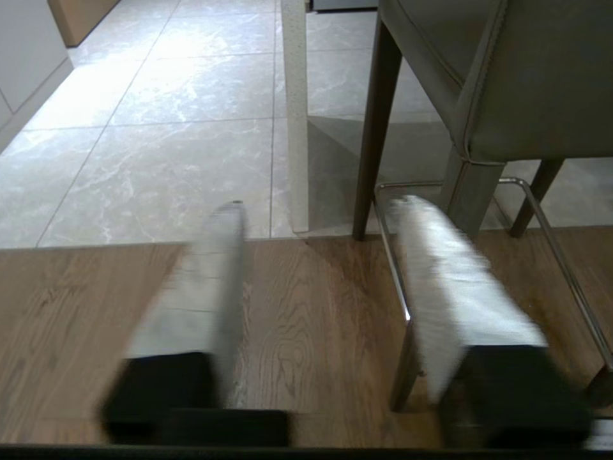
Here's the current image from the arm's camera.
What's the z-distance of the spot at pixel (76, 62) from the camera?
Answer: around 184 centimeters
What's the z-distance of the spot at pixel (278, 181) from the camera?
Answer: around 120 centimeters
What's the z-distance of the spot at pixel (406, 352) from the camera?
Answer: around 62 centimeters
What's the z-distance of the spot at pixel (446, 99) from the camera?
Answer: around 40 centimeters
What's the z-distance of the spot at pixel (33, 239) from the camera?
Answer: around 103 centimeters
What's the z-distance of the spot at pixel (487, 188) from the camera?
Answer: around 40 centimeters
How far off is the spot at pixel (74, 167) from whoever took this picture?
Answer: around 125 centimeters
